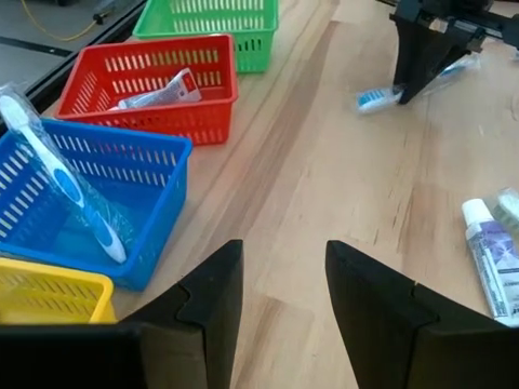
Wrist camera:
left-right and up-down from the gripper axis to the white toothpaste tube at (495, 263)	15.0 cm to the right, 6.4 cm down
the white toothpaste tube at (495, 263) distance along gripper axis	10.6 cm
